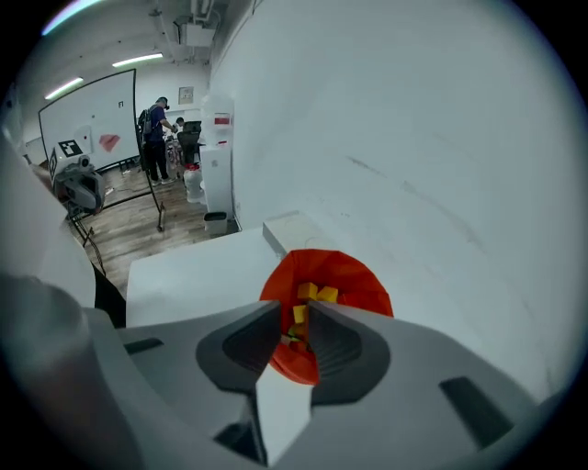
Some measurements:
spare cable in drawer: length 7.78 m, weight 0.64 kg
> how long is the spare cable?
7.78 m
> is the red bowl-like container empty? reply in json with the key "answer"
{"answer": "no"}
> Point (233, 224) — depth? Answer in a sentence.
Seen from the camera, point (233, 224) lies at a depth of 148.2 centimeters.
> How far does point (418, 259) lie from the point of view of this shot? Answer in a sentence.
As far as I can tell, point (418, 259) is 19.9 centimeters from the camera.
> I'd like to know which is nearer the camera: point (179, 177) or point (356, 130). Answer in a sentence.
Comparing point (179, 177) and point (356, 130), the smaller distance from the camera belongs to point (356, 130).
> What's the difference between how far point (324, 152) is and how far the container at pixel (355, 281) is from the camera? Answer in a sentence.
Relative to the camera, point (324, 152) is deeper than the container at pixel (355, 281) by 11.9 centimeters.
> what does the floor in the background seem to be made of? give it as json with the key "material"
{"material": "wood or wood-look planks"}
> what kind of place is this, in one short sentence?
it's an indoor workspace or lab with a white table against a wall.
